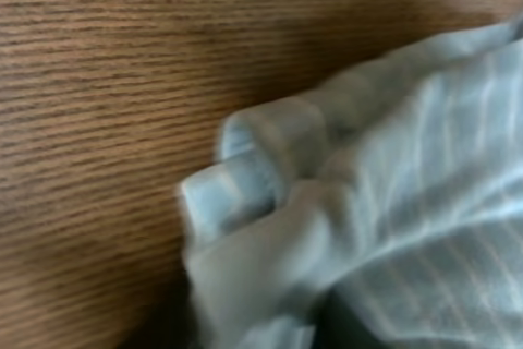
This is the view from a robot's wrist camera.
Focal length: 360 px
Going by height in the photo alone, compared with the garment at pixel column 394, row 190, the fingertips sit lower.
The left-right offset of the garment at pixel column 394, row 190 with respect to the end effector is 1.7 in to the right.
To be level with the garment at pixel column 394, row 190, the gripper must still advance 0.9 in.
